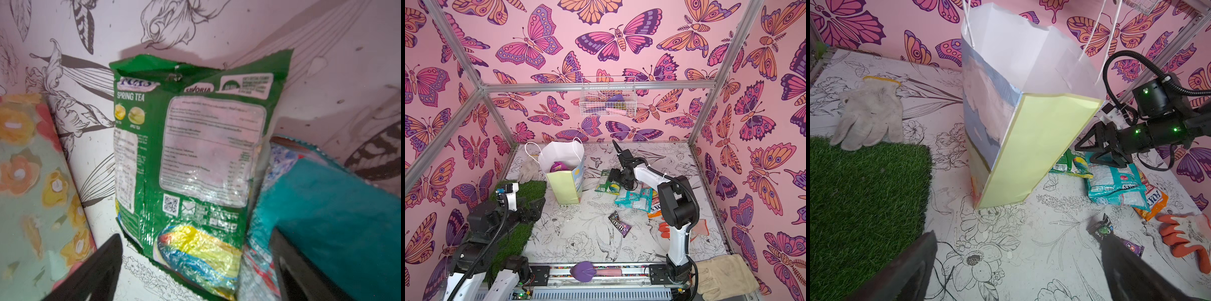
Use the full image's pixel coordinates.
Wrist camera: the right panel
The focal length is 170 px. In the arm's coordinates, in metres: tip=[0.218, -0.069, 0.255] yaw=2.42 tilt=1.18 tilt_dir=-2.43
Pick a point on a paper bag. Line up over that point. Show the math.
Paper bag: pixel (1028, 130)
Going straight down, the gripper lands at: (966, 279)
Offset right in the picture ≈ 0.028 m
Offset up in the picture ≈ 0.123 m
Picture right, in the arm's axes = (cos(yaw), sin(yaw)) = (cos(2.42), sin(2.42)) = (-0.751, 0.661)
Picture up, in the arm's axes = (-sin(yaw), cos(yaw)) = (-0.661, -0.751)
Move = offset right · picture right + offset up · picture up = 0.028 · (-0.751, 0.661) + 0.123 · (-0.661, -0.751) = (-0.102, -0.074) m
New position = tip + move = (0.218, -0.069) + (-0.102, -0.074) = (0.116, -0.143) m
Distance to move = √((-0.102)² + (-0.074)²) = 0.126 m
Already lined up (within 0.02 m)? 0.126 ≥ 0.02, so no
